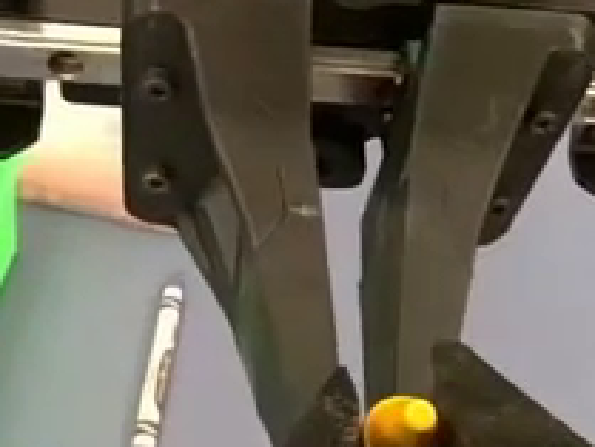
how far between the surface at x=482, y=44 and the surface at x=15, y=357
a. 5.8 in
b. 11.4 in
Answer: b
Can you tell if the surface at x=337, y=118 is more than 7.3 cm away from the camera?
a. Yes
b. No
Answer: a
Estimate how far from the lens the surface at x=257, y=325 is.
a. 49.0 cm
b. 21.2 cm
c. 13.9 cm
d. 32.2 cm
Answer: c
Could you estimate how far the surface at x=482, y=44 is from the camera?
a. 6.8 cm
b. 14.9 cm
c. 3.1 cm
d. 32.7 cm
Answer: b
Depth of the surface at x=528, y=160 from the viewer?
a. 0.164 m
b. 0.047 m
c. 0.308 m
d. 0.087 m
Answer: a
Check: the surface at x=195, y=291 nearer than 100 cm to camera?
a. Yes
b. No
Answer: a
